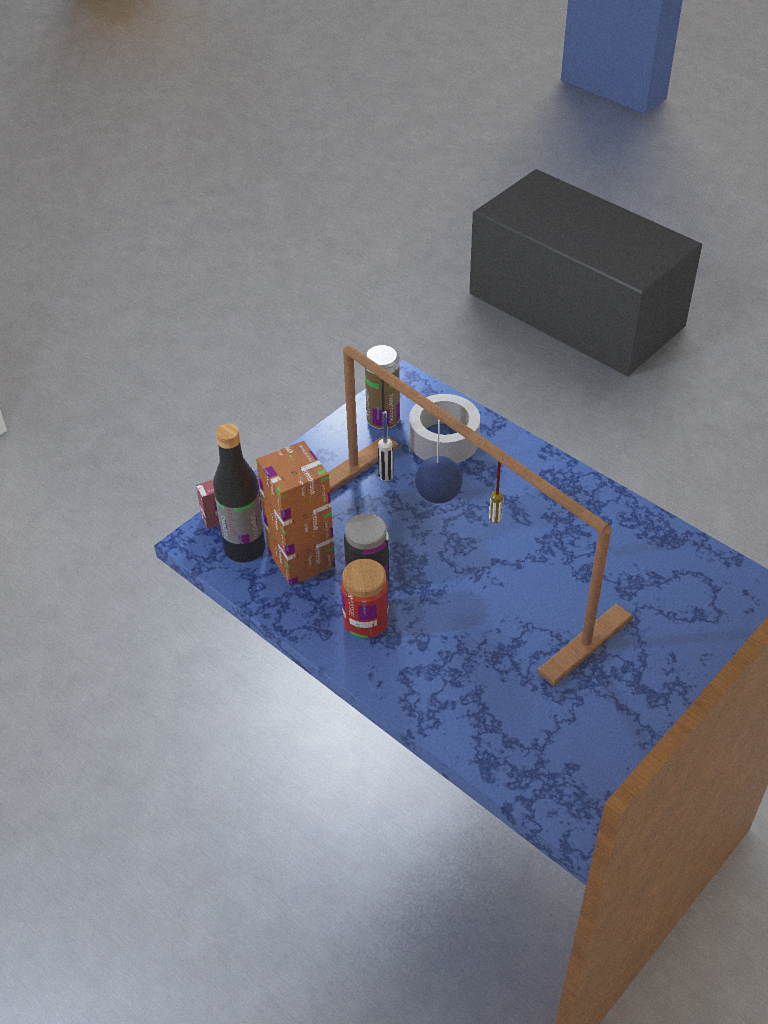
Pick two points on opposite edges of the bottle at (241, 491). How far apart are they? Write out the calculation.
Actual span ≈ 5.7 cm
Edge pixels: (215, 495), (257, 490)
Apparent span = √((257 − 215)² + (495 − 490)²) = 42 px
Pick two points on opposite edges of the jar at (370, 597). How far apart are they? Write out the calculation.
Actual span ≈ 5.9 cm
Edge pixels: (342, 599), (387, 597)
Apparent span = √((387 − 342)² + (599 − 597)²) = 45 px
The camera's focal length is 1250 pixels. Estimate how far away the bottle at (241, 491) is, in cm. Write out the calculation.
Depth = focal length × actual span ÷ apparent span = 1250 × 5.7 ÷ 42 = 169.6 cm
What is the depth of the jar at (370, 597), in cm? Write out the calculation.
Depth = focal length × actual span ÷ apparent span = 1250 × 5.9 ÷ 45 = 163.9 cm
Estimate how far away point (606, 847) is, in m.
1.365
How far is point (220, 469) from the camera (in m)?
1.675
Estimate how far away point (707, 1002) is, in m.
1.986
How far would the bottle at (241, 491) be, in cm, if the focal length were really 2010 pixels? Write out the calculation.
Depth = focal length × actual span ÷ apparent span = 2010 × 5.7 ÷ 42 = 272.8 cm
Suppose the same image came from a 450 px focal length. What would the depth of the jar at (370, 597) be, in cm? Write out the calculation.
Depth = focal length × actual span ÷ apparent span = 450 × 5.9 ÷ 45 = 59.0 cm
